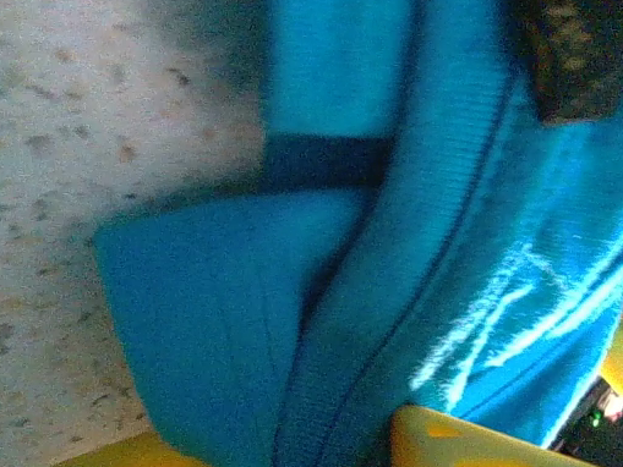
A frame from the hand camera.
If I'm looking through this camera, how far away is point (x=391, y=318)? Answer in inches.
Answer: 3.1 inches
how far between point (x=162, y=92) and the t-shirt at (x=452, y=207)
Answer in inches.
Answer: 1.8 inches
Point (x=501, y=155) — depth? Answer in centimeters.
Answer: 7.3 centimeters
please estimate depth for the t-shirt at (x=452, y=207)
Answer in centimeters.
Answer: 7.5 centimeters
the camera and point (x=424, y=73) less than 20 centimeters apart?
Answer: yep
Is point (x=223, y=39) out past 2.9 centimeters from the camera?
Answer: yep
